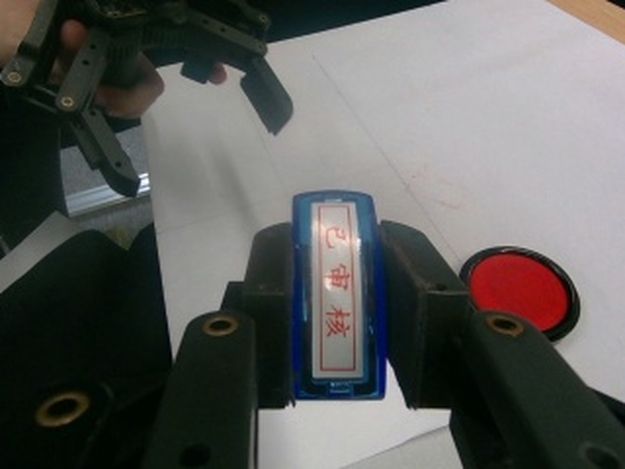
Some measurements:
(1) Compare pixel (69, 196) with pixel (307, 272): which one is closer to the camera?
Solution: pixel (307, 272)
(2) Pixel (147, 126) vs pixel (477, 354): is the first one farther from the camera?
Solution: yes
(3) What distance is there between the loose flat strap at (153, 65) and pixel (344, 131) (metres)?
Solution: This photo doesn't show any loose flat strap.
